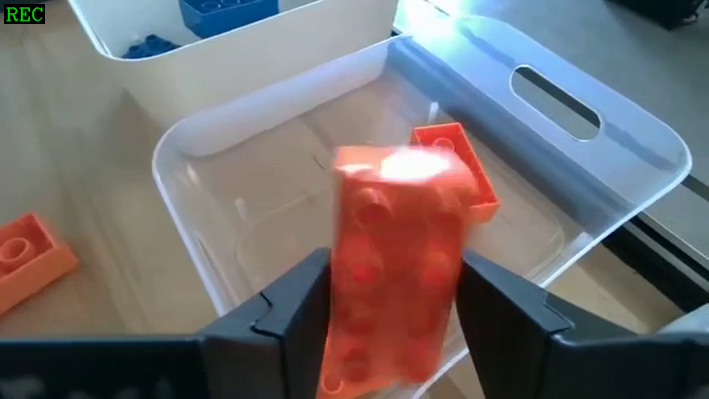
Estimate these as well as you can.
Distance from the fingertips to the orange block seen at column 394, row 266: 2.2 cm.
